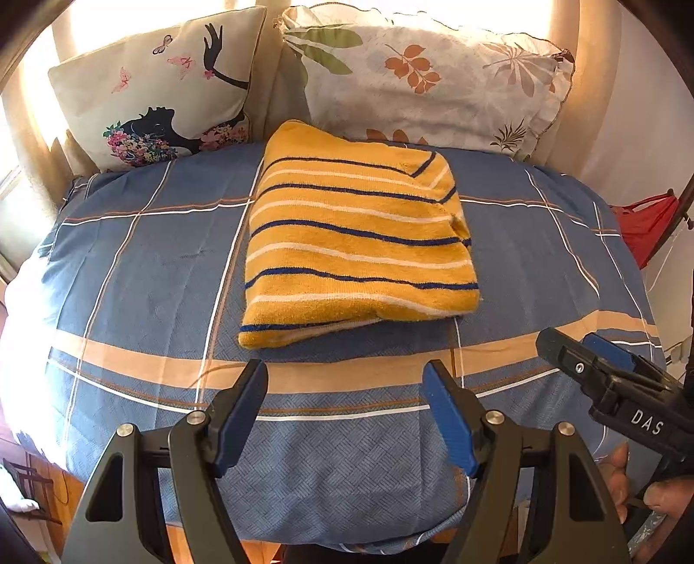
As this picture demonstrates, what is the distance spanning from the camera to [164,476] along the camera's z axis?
132 mm

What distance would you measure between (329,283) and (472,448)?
0.445 ft

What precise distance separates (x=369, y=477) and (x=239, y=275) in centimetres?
20.3

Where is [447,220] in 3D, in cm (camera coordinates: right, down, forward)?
(8.3, -5.9, 20.3)

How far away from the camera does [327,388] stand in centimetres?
19.0

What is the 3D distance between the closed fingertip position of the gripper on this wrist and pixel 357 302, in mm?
50

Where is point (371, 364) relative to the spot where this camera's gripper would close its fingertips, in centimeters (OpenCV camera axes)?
(1.9, 2.1, 6.9)

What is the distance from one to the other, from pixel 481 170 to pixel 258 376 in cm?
43.2

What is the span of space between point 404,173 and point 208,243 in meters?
0.215

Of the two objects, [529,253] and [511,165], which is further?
[511,165]

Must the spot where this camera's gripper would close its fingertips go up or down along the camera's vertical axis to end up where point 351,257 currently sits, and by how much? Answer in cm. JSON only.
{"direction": "up", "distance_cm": 5.9}

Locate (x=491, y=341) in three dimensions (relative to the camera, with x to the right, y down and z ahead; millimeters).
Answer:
(125, 43, 205)

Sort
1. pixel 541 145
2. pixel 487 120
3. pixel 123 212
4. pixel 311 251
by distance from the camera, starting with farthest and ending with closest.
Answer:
pixel 541 145
pixel 487 120
pixel 123 212
pixel 311 251

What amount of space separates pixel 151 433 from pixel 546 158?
27.72 inches

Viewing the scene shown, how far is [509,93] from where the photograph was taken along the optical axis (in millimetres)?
285

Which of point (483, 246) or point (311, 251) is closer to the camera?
point (311, 251)

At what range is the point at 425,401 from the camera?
0.182m

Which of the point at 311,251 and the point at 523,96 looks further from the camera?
the point at 523,96

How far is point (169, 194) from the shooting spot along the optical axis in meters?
0.309

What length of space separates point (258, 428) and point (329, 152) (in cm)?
25.9

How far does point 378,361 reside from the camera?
20.0 centimetres

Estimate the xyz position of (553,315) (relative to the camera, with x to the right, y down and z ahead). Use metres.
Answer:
(0.216, 0.024, 0.217)

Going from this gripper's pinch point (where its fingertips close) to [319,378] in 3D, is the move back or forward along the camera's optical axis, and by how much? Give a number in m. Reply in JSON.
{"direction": "forward", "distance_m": 0.063}

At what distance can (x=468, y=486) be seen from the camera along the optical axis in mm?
140

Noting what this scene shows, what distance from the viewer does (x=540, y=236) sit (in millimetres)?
279

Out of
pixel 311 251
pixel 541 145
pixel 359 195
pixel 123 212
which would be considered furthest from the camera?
pixel 541 145

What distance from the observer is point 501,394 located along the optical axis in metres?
0.179
